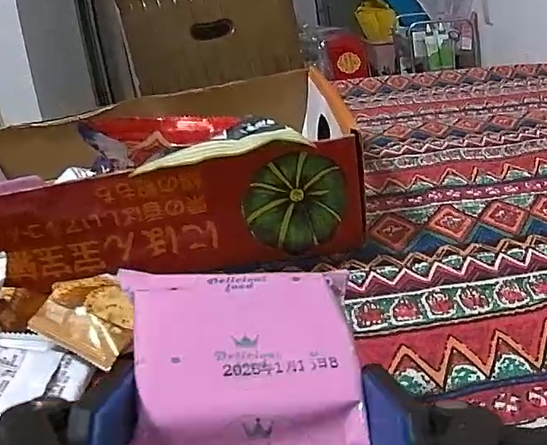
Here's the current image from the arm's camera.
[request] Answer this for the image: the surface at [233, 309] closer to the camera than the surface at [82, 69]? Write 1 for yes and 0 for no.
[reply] 1
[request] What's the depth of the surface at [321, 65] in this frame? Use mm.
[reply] 1981
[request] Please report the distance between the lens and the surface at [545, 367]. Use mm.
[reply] 220
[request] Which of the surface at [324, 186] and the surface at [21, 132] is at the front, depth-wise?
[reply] surface at [324, 186]
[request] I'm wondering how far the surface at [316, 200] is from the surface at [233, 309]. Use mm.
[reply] 180
